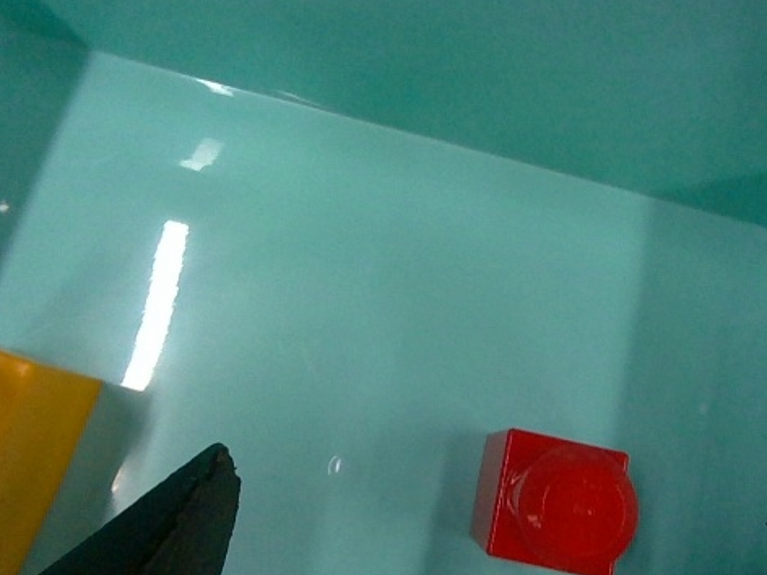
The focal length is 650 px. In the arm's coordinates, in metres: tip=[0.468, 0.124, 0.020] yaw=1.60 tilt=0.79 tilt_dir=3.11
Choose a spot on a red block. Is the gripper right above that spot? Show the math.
Red block: pixel (556, 502)
Where the gripper would land: (454, 494)
Offset right in the picture ≈ 0.018 m
Offset up in the picture ≈ -0.003 m
Picture right, in the arm's axes = (cos(yaw), sin(yaw)) = (cos(1.60), sin(1.60)) = (-0.029, 1.000)
Picture up, in the arm's axes = (-sin(yaw), cos(yaw)) = (-1.000, -0.029)
Move = offset right × picture right + offset up × picture up = 0.018 × (-0.029, 1.000) + (-0.003) × (-1.000, -0.029) = (0.002, 0.018) m
Goal = tip + move = (0.468, 0.124) + (0.002, 0.018) = (0.470, 0.142) m
Length of the move = √(0.002² + 0.018²) = 0.018 m
Lined up (within 0.02 m)? 0.018 < 0.02, so yes
